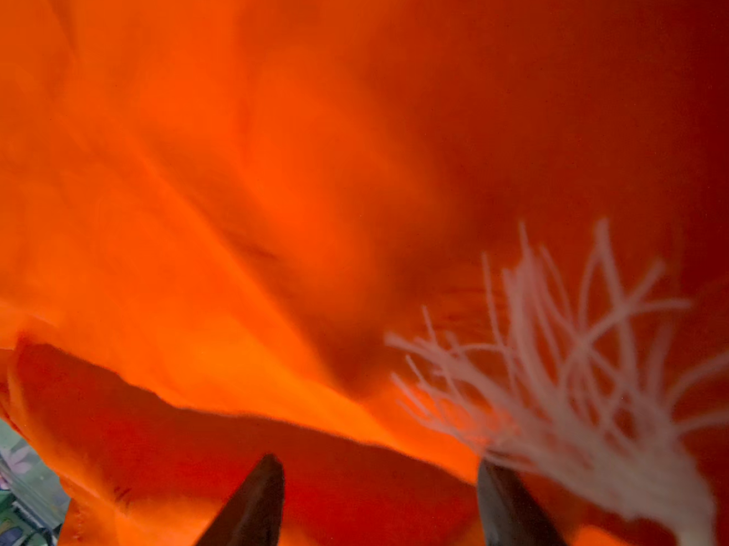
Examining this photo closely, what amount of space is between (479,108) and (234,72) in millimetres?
53

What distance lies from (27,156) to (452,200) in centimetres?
14.7

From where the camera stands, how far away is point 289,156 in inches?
3.25

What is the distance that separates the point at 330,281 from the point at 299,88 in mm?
42

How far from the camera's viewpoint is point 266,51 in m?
0.074

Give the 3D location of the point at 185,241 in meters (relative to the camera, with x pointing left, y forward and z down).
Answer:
(0.052, 0.112, -0.009)

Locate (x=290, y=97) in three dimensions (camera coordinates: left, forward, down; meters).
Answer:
(0.015, 0.076, -0.034)

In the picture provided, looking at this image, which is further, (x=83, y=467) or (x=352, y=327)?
(x=83, y=467)

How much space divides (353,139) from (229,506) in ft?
0.240

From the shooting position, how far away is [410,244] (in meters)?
0.079

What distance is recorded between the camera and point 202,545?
0.068m

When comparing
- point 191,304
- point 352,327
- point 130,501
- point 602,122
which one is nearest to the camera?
point 602,122

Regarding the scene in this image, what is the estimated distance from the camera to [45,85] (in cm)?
11.0

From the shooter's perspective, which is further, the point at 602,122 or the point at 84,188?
the point at 84,188

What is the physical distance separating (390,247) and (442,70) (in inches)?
1.36

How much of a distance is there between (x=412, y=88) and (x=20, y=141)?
140 millimetres

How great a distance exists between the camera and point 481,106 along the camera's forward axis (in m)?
0.060

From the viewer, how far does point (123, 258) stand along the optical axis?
0.131 m

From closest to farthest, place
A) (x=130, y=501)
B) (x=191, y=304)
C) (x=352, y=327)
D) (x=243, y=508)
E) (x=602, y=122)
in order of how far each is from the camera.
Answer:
(x=602, y=122) → (x=243, y=508) → (x=352, y=327) → (x=191, y=304) → (x=130, y=501)

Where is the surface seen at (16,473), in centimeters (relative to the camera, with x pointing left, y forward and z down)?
(47.1, 53.0, 25.4)

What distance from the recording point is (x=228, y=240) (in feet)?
0.333

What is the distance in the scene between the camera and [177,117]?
0.303ft

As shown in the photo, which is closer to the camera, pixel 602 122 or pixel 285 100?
pixel 602 122
